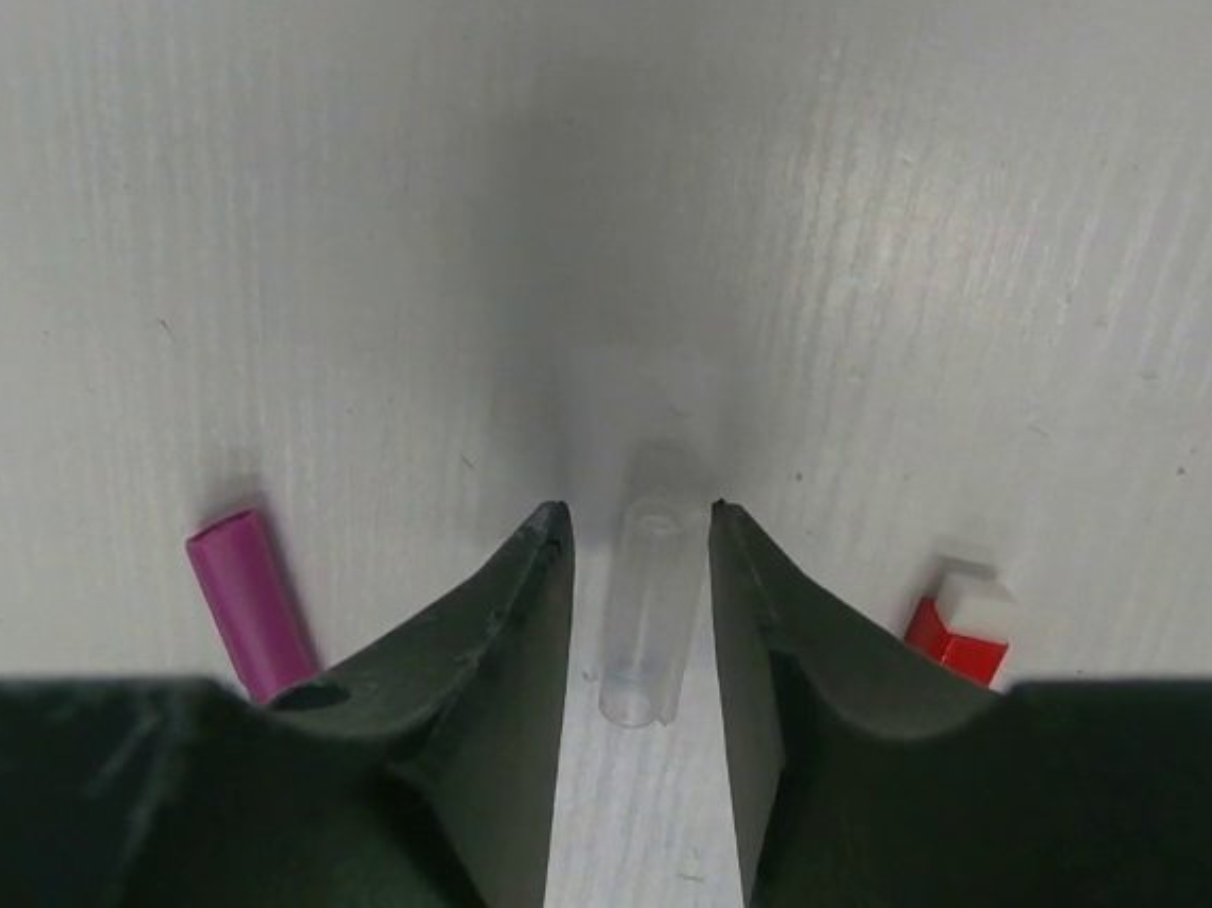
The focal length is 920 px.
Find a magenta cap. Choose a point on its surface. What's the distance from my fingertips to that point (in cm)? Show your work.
Where the fingertips would meet: pixel (643, 516), depth ≈ 14.9 cm
Magenta cap: pixel (228, 548), depth ≈ 15.0 cm
Ahead = object depth − fingertip depth = 15.0 − 14.9 = 0.1 cm
Right of the fingertips ≈ -6.8 cm
Down from the fingertips ≈ 0.5 cm
Distance = √(ahead² + right² + down²) = √(0.1² + (-6.8)² + 0.5²) = 6.8 cm
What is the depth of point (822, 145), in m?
0.136
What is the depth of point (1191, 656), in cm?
17.0
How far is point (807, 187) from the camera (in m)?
0.138
